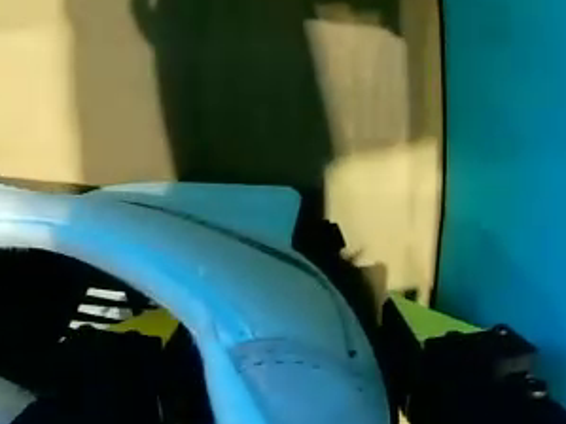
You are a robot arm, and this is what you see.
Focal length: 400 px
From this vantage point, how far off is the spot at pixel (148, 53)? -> 141 mm
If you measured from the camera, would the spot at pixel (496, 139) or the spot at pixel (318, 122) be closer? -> the spot at pixel (496, 139)
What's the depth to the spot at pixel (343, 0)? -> 143 mm
